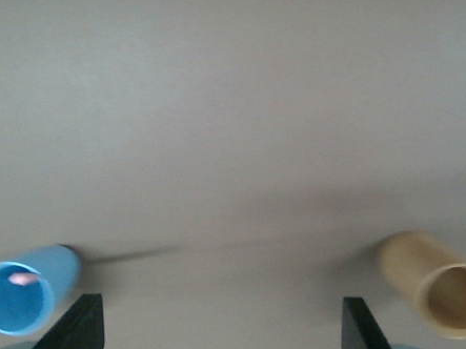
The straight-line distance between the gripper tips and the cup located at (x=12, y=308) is 0.408 metres.
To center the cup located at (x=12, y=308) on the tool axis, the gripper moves 0.260 metres left and 0.143 metres down.
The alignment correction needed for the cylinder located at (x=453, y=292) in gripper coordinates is 0.232 metres right and 0.119 metres down.
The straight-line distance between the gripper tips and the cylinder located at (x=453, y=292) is 0.371 metres.
